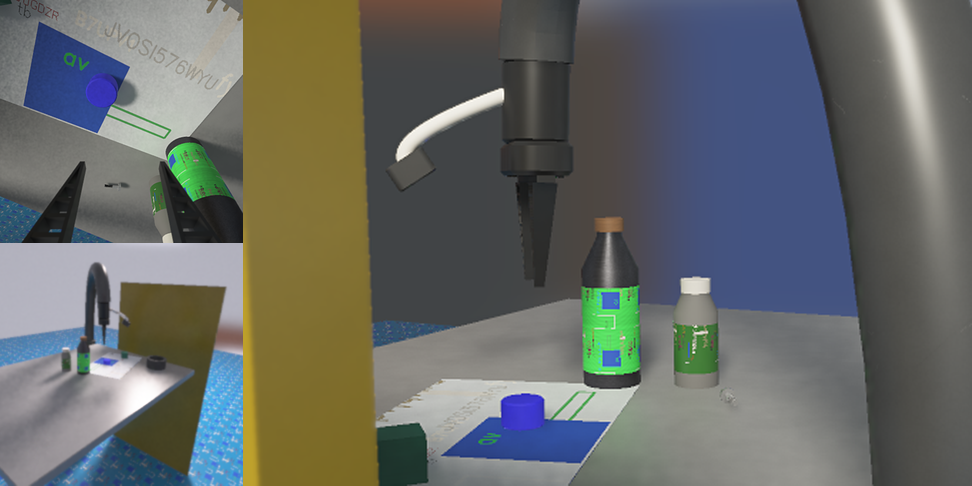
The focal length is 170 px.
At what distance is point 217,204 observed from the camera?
16.7cm

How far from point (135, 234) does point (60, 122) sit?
0.361 meters

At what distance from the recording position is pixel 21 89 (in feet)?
0.732

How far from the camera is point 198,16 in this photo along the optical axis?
0.176 meters

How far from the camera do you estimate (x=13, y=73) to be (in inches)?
8.34

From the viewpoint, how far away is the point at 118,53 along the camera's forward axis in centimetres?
19.7

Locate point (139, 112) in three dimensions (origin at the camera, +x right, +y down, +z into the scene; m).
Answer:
(0.027, -0.014, 0.238)

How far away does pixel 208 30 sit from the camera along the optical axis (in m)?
0.183

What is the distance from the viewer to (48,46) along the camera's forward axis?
7.66 inches

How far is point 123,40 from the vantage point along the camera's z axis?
19.0 centimetres

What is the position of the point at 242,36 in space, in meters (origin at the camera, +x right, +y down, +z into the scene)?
(0.136, -0.095, 0.185)

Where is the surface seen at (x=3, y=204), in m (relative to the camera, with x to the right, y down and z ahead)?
(-1.338, 0.947, 1.945)

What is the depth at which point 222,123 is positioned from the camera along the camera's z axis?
0.248 metres

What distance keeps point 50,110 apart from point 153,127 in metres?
0.150
